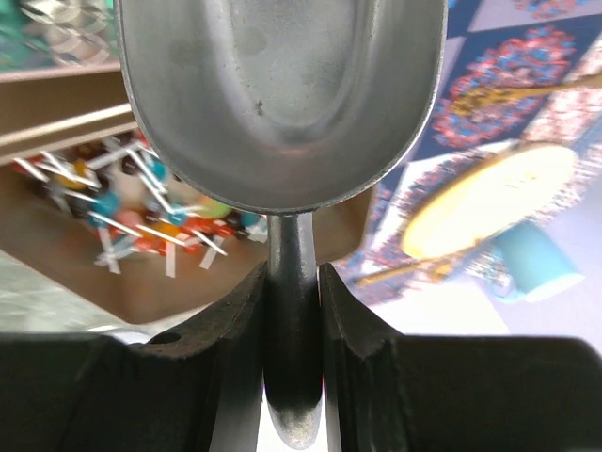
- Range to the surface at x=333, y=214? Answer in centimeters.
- 30.9 cm
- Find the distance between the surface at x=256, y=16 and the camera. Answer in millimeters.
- 117 mm
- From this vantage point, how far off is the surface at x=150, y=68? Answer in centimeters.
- 10.1 cm
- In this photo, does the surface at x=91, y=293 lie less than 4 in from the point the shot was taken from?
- no
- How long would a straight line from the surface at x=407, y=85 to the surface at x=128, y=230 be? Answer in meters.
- 0.205 m
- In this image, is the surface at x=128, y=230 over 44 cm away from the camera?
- no
